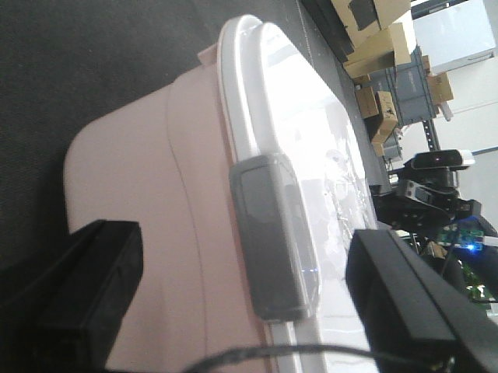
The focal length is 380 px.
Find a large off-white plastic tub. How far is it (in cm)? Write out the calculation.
Location: (151, 162)
Endpoints: (201, 53), (236, 345)
Apparent span = √((236 - 201)² + (345 - 53)²) = 294 px
Real span ≈ 13.7 cm
Distance from the camera = focal length × real span / apparent span = 380 × 13.7 / 294 = 17.7 cm
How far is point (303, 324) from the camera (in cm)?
14.9
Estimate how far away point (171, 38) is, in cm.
44.1
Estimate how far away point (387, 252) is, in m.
0.099
